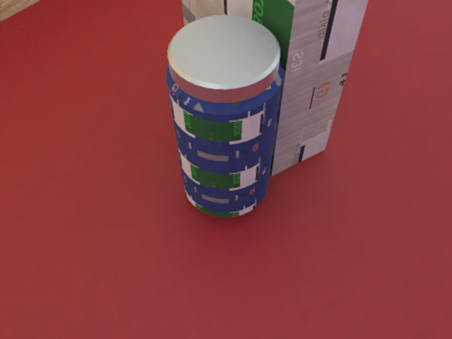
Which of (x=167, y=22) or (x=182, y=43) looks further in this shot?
(x=167, y=22)

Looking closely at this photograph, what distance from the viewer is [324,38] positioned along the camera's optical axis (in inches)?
11.18

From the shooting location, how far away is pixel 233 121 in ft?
0.861

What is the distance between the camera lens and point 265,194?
379mm

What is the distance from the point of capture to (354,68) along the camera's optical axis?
47.4 centimetres

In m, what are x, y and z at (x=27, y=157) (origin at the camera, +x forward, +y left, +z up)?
(0.405, 0.189, 0.011)

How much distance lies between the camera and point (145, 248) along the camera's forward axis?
0.350m

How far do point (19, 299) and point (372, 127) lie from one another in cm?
34.9

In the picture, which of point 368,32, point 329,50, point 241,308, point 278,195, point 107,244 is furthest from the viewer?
point 368,32

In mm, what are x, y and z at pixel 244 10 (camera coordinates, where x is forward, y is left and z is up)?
(302, -13, 113)

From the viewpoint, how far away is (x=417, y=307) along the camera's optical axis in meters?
0.320

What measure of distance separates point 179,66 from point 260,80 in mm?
49

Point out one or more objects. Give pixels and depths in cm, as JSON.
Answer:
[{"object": "jar", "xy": [224, 111], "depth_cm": 25.6}]

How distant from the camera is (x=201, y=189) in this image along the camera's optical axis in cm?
33.3

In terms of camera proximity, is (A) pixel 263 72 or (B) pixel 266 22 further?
(B) pixel 266 22

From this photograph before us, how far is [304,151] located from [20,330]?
0.888ft

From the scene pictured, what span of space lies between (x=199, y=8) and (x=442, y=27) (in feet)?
1.054

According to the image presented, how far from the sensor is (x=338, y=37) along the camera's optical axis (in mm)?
291
